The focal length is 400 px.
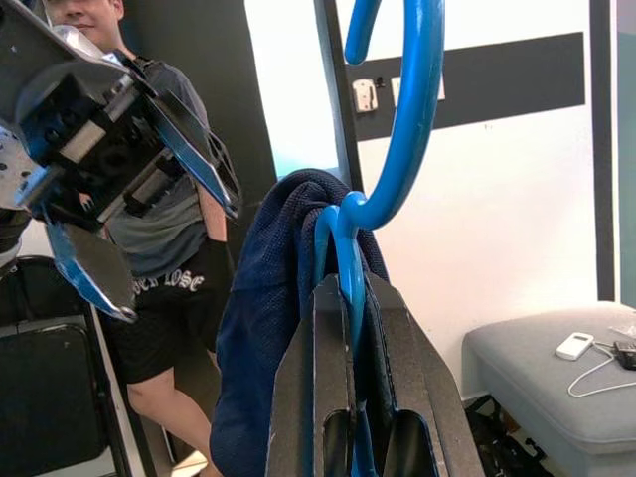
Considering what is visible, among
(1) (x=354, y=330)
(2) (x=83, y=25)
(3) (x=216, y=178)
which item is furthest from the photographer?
(2) (x=83, y=25)

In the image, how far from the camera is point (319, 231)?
11.0 cm

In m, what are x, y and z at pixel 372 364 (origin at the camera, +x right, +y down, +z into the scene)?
(0.010, 0.026, 0.076)

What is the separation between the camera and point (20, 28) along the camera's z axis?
0.18 metres

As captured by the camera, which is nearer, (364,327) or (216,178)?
(364,327)

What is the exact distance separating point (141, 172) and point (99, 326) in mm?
1094

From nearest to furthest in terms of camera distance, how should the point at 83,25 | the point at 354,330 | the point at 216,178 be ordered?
the point at 354,330 < the point at 216,178 < the point at 83,25

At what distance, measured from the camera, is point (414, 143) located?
65mm

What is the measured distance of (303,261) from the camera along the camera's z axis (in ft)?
0.41

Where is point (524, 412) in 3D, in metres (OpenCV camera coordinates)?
(0.482, 0.427, 0.927)

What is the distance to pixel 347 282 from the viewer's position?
86 mm

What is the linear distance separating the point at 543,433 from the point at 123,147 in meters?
1.04

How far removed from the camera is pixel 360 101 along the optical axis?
1141 mm

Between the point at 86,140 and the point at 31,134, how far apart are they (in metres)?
0.02

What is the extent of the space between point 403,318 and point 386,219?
0.069 ft

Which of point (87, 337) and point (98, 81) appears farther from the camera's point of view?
point (87, 337)

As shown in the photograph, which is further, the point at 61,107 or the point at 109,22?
the point at 109,22

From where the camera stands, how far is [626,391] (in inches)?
33.68

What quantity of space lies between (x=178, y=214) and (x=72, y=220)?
35.93 inches

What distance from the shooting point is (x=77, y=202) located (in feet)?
0.60

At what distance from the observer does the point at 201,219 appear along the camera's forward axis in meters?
1.08

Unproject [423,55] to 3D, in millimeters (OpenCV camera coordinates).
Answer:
(16, -27, 62)
